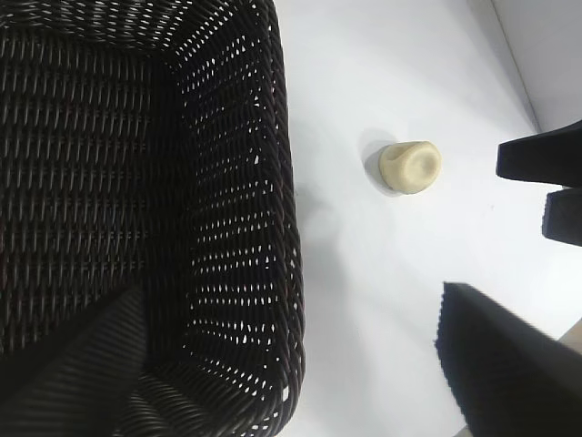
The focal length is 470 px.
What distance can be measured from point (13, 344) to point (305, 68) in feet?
1.170

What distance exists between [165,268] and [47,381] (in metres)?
0.269

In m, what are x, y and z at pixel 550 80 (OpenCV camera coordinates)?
(0.319, -0.158, 0.594)

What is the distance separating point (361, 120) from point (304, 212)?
5.66 inches

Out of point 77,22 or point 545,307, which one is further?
point 545,307

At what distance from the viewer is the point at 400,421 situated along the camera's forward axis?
445 millimetres

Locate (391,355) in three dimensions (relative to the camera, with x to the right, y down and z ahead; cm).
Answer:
(9.2, 14.4, 45.7)

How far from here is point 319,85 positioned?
1.636 feet

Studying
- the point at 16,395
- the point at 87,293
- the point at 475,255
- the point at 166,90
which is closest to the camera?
the point at 16,395

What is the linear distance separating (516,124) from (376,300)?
14.62 inches

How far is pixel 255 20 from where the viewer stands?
0.326 m

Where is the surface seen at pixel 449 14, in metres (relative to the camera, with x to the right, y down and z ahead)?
(0.203, -0.255, 0.626)

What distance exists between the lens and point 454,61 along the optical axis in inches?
24.29

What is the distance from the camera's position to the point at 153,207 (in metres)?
0.346

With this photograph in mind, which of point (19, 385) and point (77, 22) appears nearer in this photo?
point (19, 385)

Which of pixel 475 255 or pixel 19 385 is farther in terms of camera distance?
pixel 475 255

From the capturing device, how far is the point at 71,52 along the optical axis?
348 millimetres

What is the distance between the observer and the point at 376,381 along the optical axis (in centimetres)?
43.9

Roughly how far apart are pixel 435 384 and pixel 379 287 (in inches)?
4.61

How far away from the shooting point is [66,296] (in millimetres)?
303

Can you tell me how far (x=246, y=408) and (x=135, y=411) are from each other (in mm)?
62

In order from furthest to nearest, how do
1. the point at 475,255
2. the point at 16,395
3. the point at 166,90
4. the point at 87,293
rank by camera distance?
the point at 475,255 > the point at 166,90 > the point at 87,293 > the point at 16,395

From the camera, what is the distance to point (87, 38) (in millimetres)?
356
